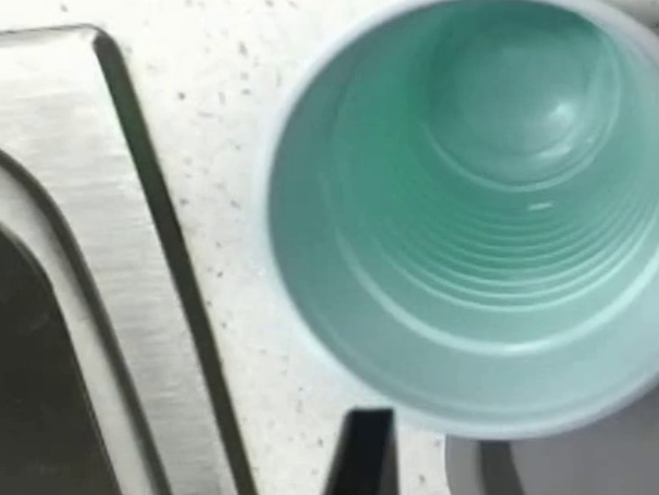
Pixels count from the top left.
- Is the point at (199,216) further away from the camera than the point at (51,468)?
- no
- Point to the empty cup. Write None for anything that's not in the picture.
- (507,232)
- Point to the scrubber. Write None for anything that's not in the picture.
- None
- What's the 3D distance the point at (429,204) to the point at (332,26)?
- roughly 6.0 centimetres
